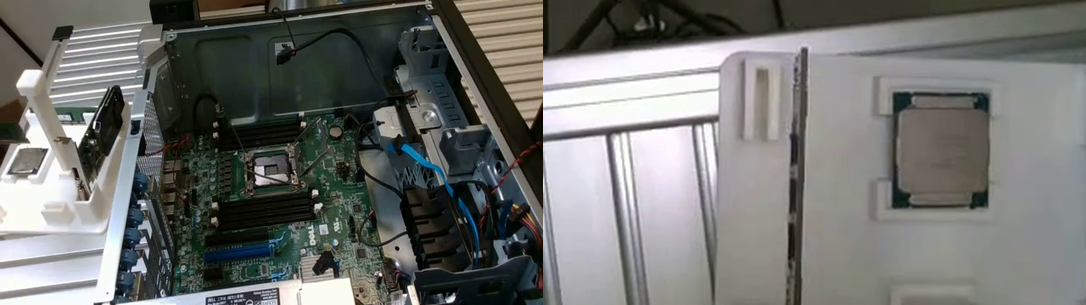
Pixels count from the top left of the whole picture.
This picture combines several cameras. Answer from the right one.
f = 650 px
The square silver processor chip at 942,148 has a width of 4 cm.
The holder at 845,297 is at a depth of 30 cm.
